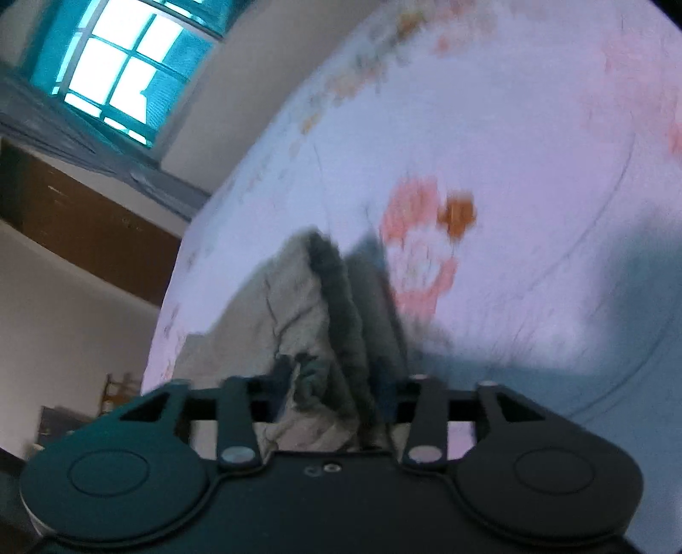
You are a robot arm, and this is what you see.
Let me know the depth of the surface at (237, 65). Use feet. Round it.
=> From where the picture was taken, the surface at (237, 65) is about 4 ft away.
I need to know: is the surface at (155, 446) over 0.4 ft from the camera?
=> no
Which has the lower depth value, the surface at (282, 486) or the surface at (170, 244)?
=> Of the surface at (282, 486) and the surface at (170, 244), the shallower in depth is the surface at (282, 486).
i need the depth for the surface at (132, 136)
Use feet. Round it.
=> The distance between the lens and the surface at (132, 136) is 5 ft.
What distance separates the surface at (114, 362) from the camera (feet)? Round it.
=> Along the camera's viewing axis, the surface at (114, 362) is 7 ft out.
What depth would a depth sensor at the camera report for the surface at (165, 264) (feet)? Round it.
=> As far as I can tell, the surface at (165, 264) is 7 ft from the camera.
